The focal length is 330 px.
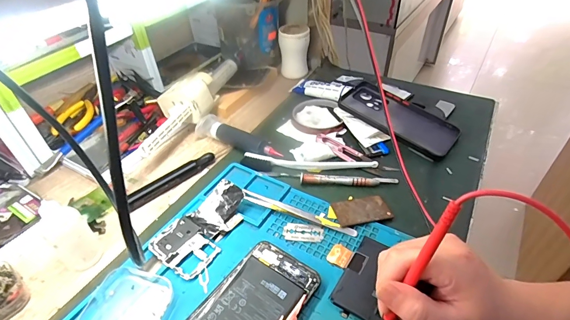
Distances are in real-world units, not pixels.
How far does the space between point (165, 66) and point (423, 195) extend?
532 mm

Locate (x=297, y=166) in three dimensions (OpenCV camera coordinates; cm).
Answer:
(1.5, 0.8, 42.3)

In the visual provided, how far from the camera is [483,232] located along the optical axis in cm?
126.9

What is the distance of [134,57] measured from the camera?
1.752ft

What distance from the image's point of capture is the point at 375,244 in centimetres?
32.9

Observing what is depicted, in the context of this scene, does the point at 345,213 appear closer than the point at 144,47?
Yes

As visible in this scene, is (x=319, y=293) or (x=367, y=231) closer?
(x=319, y=293)

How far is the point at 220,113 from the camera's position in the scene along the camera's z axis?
51.9 centimetres

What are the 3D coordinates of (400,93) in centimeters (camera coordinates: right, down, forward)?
(18.9, -10.8, 54.5)

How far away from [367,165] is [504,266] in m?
1.032

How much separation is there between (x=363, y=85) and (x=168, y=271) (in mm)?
374

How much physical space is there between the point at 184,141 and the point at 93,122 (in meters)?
0.131

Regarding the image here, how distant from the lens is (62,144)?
1.496 feet

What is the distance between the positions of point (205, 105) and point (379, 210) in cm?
27.6

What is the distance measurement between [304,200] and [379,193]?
0.088 metres

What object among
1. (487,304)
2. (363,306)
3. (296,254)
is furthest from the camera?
(296,254)

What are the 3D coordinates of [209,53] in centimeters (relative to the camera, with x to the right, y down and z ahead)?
(-15.7, -22.3, 69.8)

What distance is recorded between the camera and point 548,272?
82.9cm

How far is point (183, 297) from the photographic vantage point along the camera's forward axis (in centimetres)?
30.0

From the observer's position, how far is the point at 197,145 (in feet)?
1.559

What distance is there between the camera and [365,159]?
42.9cm

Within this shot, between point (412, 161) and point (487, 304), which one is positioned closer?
point (487, 304)

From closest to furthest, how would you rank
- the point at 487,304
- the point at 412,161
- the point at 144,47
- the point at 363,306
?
the point at 487,304 < the point at 363,306 < the point at 412,161 < the point at 144,47
